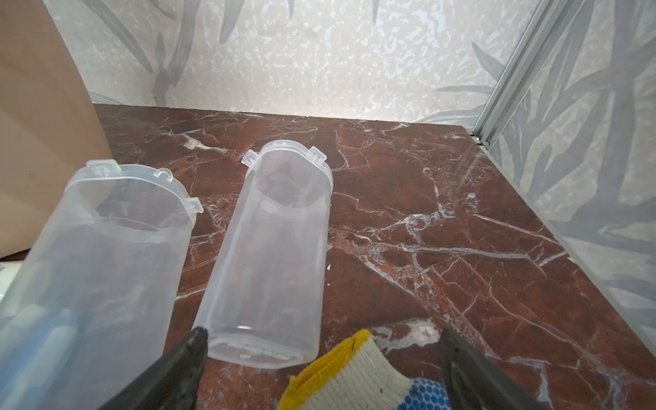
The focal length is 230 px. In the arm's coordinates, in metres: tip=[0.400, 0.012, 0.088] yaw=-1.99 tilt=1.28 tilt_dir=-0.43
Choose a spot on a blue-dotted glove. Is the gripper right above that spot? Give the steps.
Blue-dotted glove: at (355, 376)
Where the gripper would land: (316, 380)
Offset right in the image ≈ 0.024 m
Offset up in the image ≈ 0.003 m
Image right, in the arm's axes = (cos(yaw), sin(yaw)) = (cos(-1.99), sin(-1.99)) = (-0.407, -0.913)
Image up, in the arm's axes = (-sin(yaw), cos(yaw)) = (0.913, -0.407)
Move = offset right · image right + offset up · image up = 0.024 · (-0.407, -0.913) + 0.003 · (0.913, -0.407) = (-0.007, -0.023) m
Target = tip + move = (0.400, 0.012) + (-0.007, -0.023) = (0.393, -0.011) m
Distance to move = √((-0.007)² + (-0.023)²) = 0.024 m
Lined up (within 0.02 m)? 0.024 ≥ 0.02, so no
